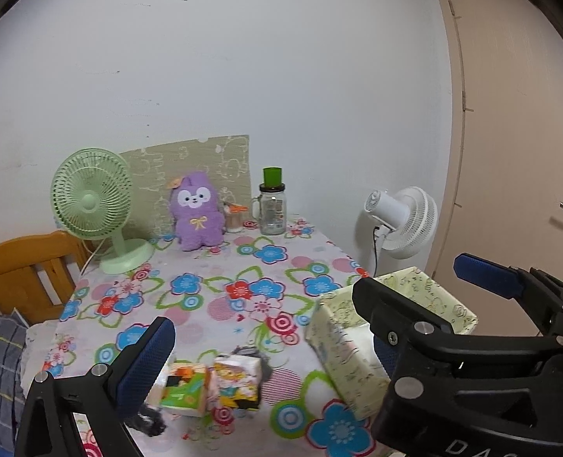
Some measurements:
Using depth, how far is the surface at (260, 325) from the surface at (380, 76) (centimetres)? 95.0
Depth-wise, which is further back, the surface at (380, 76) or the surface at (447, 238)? surface at (447, 238)
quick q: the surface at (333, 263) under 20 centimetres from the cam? nope
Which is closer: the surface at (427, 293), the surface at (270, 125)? surface at (427, 293)
